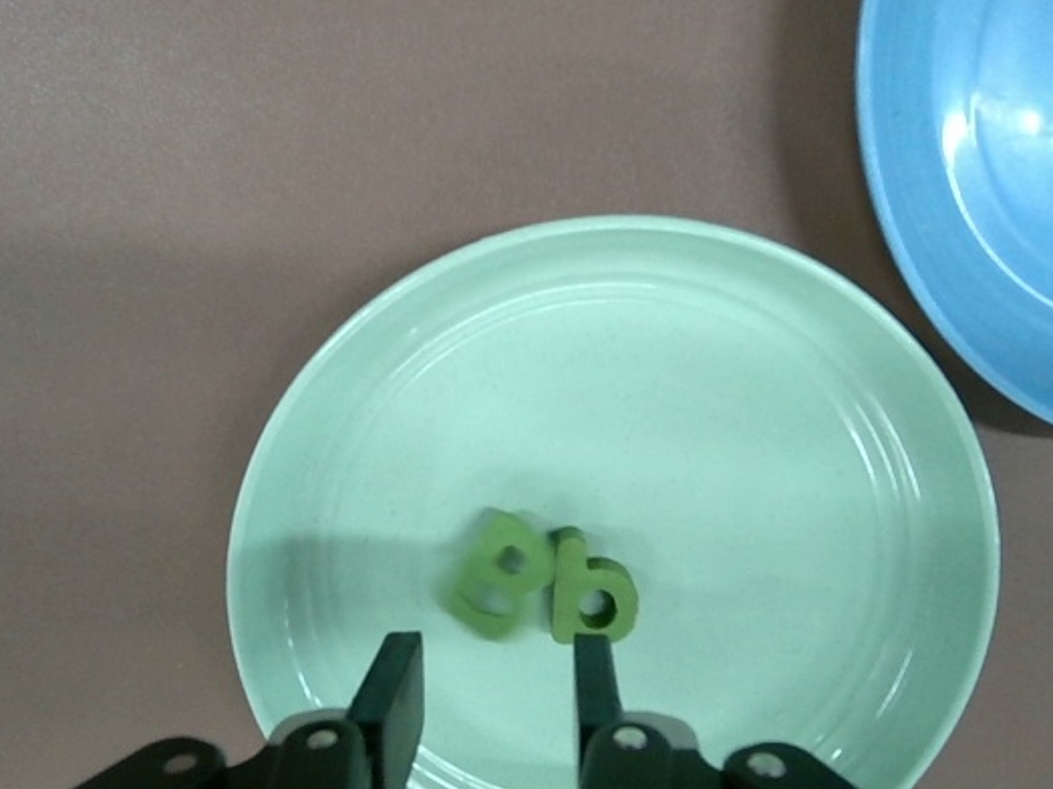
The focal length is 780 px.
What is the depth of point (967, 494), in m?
0.196
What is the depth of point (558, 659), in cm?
22.7
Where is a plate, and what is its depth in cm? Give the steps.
Location: (673, 389)
Endpoints: (231, 627), (978, 453)
Size in pixels = √((978 - 231)² + (627 - 453)²) = 767 px
True size ≈ 19.2 cm
Distance from the camera = focal length × true size / size in pixels = 780 × 19.2 / 767 = 19.5 cm
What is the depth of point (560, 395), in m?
0.210
